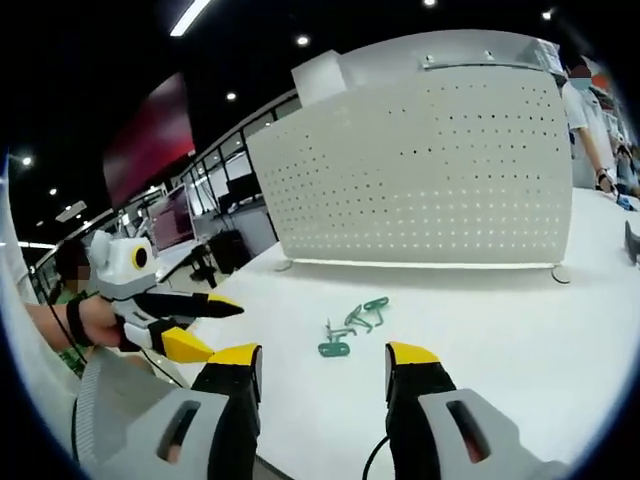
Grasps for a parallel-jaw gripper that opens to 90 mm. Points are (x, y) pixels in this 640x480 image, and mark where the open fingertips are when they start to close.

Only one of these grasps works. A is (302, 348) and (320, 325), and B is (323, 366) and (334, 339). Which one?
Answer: B

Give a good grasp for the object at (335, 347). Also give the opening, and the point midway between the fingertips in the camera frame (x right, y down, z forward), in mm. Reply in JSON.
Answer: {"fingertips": [[323, 367], [335, 338]], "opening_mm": 56, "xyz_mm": [10, 149, 275]}

